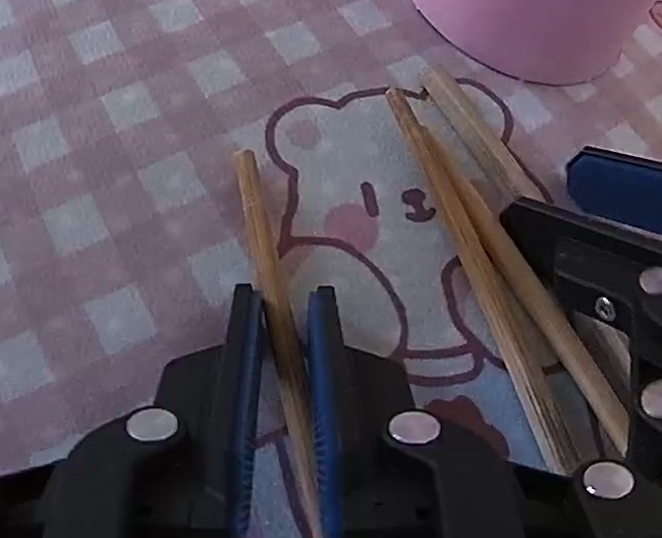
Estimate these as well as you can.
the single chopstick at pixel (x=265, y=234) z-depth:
5.3 in.
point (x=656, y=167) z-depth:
5.2 in.
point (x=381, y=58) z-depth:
6.5 in.
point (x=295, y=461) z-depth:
4.7 in.
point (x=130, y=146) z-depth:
5.5 in.
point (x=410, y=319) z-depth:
5.4 in.
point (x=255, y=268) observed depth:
5.3 in.
